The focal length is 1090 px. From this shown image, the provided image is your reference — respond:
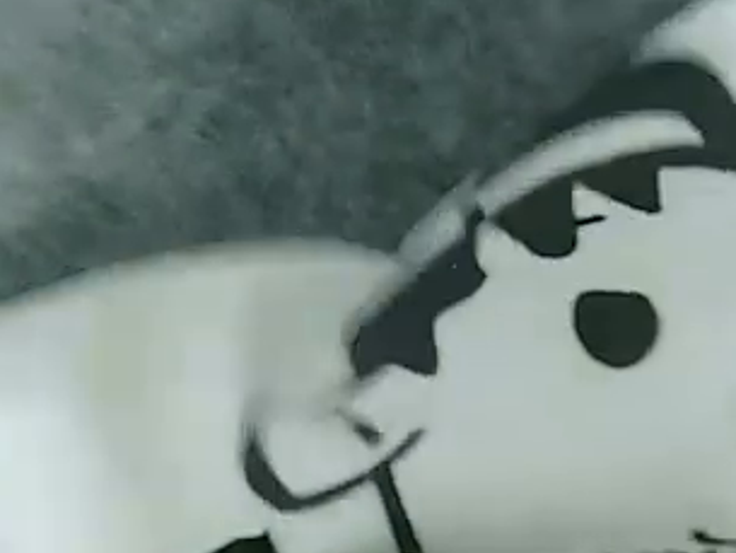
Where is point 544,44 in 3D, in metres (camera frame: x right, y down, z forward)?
(0.029, -0.038, 0.186)

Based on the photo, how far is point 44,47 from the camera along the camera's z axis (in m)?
0.194

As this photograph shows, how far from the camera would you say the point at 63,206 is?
0.636 ft

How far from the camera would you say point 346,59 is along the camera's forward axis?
0.622 ft

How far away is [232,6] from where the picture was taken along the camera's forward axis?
191 mm

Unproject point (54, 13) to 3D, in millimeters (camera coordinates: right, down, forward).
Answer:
(-55, -45, 194)

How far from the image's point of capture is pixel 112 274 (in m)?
0.193

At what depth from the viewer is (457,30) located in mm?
188

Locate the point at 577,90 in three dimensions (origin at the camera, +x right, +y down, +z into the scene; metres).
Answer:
(0.035, -0.030, 0.186)

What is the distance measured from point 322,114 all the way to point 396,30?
0.061 ft

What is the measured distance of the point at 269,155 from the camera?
191mm

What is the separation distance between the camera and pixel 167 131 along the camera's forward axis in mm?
192

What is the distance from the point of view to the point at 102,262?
193 mm
